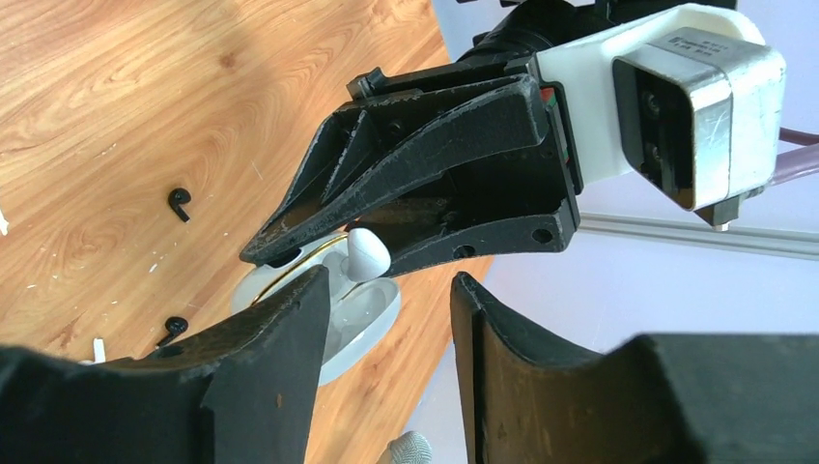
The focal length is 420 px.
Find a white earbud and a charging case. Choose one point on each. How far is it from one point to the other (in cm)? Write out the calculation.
White earbud: at (368, 261), depth: about 15.8 cm
Charging case: at (365, 304), depth: about 15.7 cm
Difference in the image plane: about 1.6 cm
Depth difference = 15.8 - 15.7 = 0.1 cm
Straight-line distance = sqrt(difference in the image plane^2 + depth difference^2) = sqrt(1.6^2 + 0.1^2) = 1.6 cm
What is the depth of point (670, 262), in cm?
72.8
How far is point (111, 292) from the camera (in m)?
0.331
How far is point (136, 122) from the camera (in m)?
0.331
